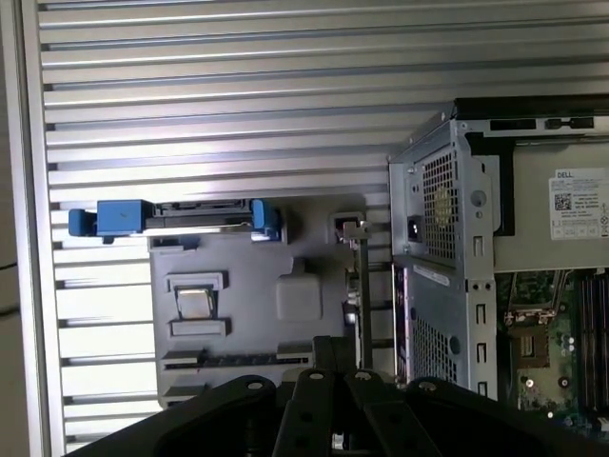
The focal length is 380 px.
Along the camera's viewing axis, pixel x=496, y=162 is 21.0 cm out.
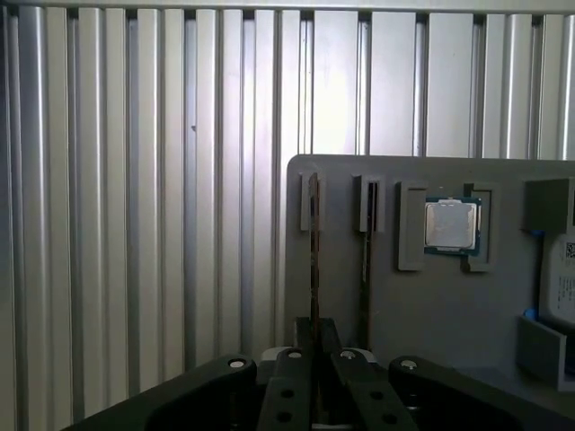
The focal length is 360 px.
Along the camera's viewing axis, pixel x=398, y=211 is 23.3 cm out.
